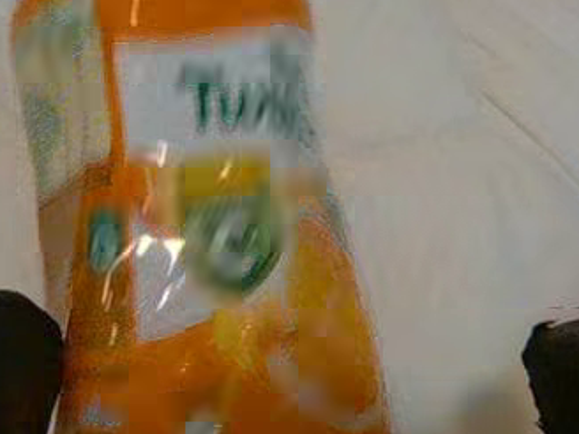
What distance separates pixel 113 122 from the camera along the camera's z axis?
103mm

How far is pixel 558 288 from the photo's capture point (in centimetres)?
15.1

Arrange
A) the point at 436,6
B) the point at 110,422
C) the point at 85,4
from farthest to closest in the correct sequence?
the point at 436,6 → the point at 85,4 → the point at 110,422

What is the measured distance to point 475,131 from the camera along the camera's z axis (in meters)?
0.162

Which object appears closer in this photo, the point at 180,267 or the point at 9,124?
the point at 180,267

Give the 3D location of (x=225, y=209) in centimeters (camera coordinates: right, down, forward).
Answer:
(-0.9, -0.1, 10.0)

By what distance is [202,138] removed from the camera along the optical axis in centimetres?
10.4

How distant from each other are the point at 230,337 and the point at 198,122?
0.033 metres

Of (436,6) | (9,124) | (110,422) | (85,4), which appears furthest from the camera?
(436,6)

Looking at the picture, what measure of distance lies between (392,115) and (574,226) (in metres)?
0.045

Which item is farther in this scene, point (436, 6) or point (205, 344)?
point (436, 6)

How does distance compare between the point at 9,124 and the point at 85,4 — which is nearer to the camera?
the point at 85,4

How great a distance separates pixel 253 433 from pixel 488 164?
0.092 metres

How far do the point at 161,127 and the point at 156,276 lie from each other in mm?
23

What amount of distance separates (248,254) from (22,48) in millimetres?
53

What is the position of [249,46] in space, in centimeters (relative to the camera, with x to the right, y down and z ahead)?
(-0.6, -2.6, 11.1)

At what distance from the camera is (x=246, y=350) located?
0.296ft

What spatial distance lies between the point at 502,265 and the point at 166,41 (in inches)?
3.31

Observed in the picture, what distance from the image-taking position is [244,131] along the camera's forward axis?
10.6 centimetres

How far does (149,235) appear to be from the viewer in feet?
0.309

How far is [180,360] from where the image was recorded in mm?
88

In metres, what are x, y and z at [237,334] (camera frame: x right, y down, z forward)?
(-0.007, 0.015, 0.090)

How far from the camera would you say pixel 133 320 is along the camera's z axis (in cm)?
9.0
